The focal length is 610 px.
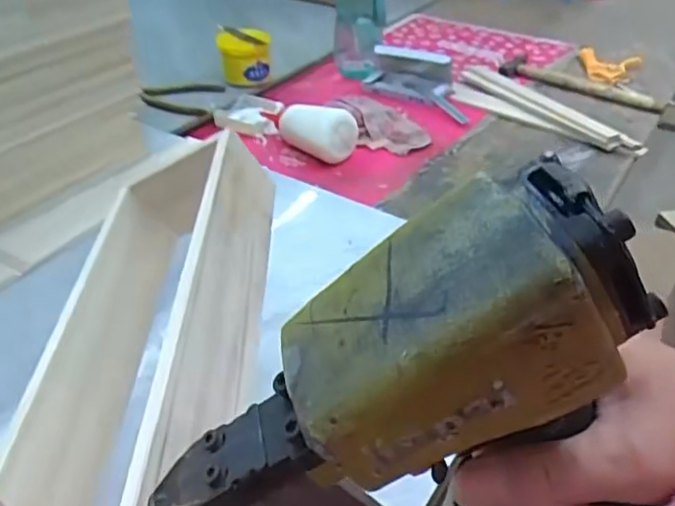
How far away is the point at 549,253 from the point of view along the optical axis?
0.500ft

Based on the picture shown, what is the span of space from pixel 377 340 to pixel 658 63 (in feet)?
3.581

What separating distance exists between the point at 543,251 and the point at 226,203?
0.249 metres

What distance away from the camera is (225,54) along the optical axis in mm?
915

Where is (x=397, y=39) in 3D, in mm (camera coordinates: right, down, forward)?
(120, -426, 1210)

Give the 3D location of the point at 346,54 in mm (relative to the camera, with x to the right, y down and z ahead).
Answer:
(16, -346, 1055)

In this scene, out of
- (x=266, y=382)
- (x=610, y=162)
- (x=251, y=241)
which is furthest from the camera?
(x=610, y=162)

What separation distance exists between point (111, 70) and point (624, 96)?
0.727 metres

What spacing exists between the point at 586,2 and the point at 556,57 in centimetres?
40.4

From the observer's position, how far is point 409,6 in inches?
50.46

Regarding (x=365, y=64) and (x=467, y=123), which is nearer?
(x=467, y=123)

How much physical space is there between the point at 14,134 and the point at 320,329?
1.917ft

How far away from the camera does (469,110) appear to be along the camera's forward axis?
887mm

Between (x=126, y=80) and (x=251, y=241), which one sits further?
(x=126, y=80)

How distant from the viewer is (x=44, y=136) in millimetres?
660

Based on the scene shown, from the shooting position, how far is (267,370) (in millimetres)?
483

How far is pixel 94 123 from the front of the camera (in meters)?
0.691

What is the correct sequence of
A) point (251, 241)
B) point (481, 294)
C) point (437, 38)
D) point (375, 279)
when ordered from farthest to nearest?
point (437, 38)
point (251, 241)
point (375, 279)
point (481, 294)

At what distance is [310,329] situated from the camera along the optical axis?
0.618 feet

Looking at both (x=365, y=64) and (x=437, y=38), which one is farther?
(x=437, y=38)

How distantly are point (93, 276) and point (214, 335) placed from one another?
0.417 ft

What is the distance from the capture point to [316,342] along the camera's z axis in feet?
0.599

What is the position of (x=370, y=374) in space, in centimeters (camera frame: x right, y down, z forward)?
(0.9, 3.3, 16.2)
